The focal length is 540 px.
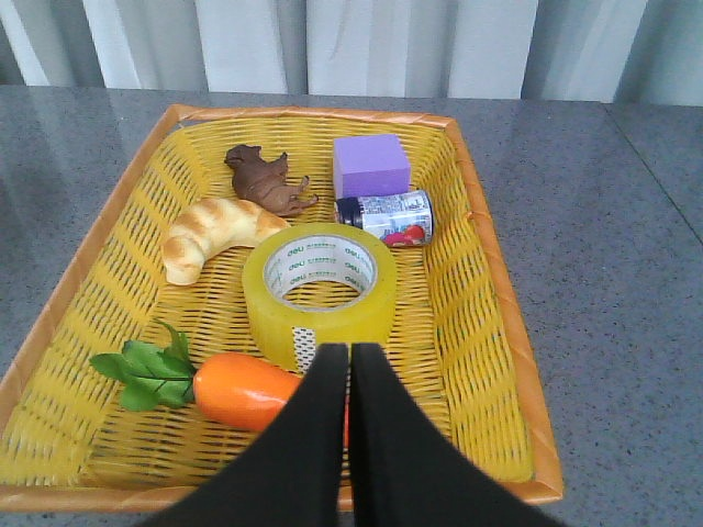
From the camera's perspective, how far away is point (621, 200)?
548mm

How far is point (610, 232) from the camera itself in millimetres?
510

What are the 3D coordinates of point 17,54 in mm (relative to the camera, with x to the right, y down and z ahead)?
(-414, -246, 683)

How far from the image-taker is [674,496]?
1.073 ft

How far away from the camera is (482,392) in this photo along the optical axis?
1.071ft

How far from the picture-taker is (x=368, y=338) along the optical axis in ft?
1.193

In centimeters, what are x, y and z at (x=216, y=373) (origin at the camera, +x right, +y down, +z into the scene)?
(-7.8, 7.4, 32.4)

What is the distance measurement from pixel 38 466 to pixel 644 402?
1.228 feet

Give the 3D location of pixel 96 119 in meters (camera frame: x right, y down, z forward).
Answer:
(-0.293, -0.153, 0.635)

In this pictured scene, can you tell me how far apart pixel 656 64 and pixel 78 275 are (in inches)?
28.12

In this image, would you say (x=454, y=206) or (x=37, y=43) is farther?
(x=37, y=43)

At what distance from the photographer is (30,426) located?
28.2 cm

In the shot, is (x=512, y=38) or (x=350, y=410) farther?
(x=512, y=38)

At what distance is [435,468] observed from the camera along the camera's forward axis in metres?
0.069

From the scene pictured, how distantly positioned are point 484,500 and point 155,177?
0.442 m

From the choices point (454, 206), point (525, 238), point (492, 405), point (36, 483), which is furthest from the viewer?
point (525, 238)

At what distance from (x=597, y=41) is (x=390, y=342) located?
0.489 meters

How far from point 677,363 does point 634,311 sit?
0.171ft

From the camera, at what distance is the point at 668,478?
336 millimetres

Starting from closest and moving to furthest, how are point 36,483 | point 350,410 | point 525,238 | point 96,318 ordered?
point 350,410 < point 36,483 < point 96,318 < point 525,238

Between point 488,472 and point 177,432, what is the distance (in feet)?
0.597

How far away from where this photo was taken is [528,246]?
490mm

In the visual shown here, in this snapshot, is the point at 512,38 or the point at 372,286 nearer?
the point at 372,286
